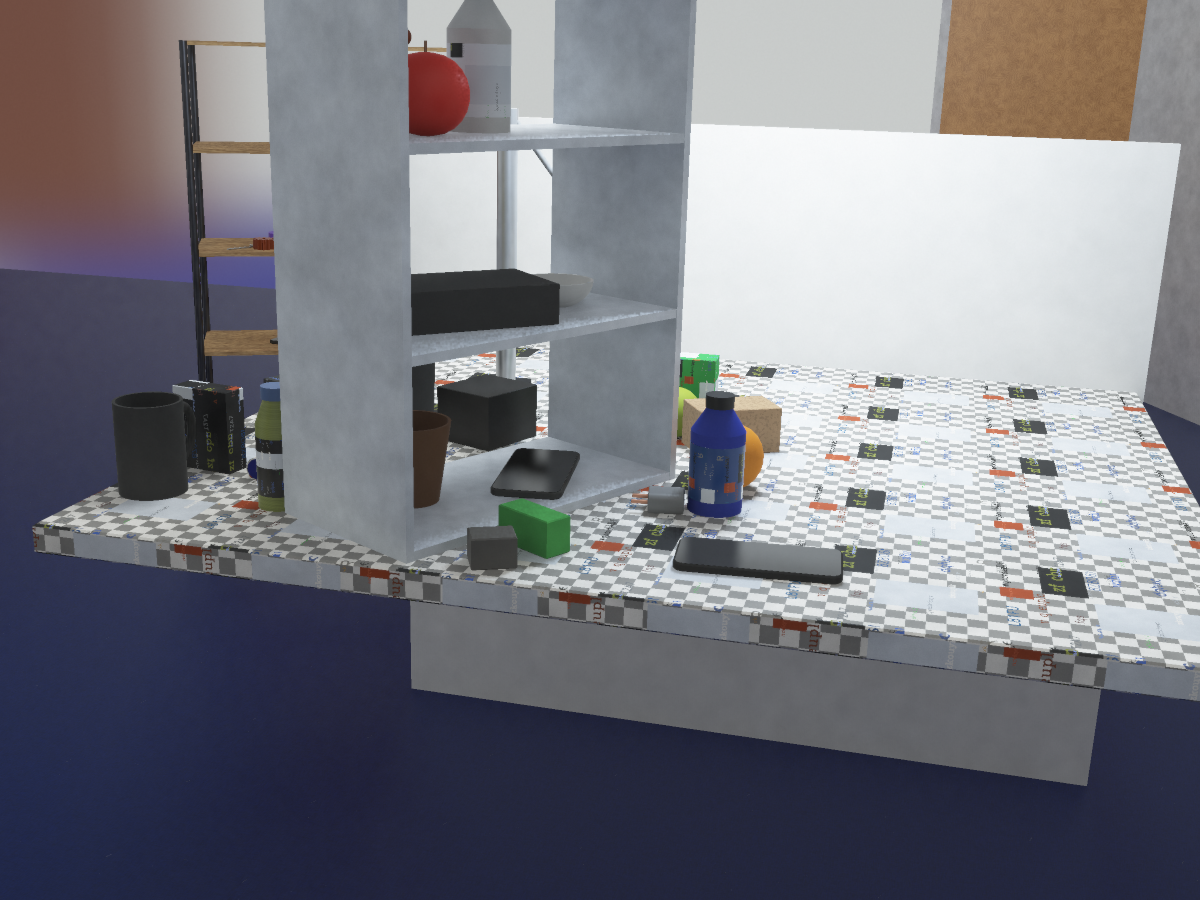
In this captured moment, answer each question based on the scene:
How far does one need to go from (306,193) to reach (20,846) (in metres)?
1.190

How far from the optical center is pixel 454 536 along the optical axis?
50.65 inches

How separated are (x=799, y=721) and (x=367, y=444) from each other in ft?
4.054

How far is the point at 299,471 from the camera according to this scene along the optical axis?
1334 millimetres

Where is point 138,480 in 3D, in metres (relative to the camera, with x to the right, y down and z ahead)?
(-0.476, 0.031, 1.384)

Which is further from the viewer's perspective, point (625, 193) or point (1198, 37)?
point (1198, 37)

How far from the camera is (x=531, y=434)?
1.656 m

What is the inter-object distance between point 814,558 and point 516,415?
495mm

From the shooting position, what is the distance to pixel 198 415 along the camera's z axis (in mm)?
1478

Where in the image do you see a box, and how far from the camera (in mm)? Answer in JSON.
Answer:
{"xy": [215, 426], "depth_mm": 1472}

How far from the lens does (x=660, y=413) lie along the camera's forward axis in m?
1.497

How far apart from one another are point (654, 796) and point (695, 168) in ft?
3.190

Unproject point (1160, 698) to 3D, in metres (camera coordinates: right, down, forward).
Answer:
(1.030, 0.457, 2.467)

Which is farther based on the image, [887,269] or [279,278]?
[887,269]

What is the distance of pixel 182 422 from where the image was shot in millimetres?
1402

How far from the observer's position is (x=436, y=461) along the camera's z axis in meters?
1.354

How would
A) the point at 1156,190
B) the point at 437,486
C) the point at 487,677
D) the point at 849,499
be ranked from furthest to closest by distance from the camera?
the point at 487,677 → the point at 1156,190 → the point at 849,499 → the point at 437,486

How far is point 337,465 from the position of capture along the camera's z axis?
4.221 ft
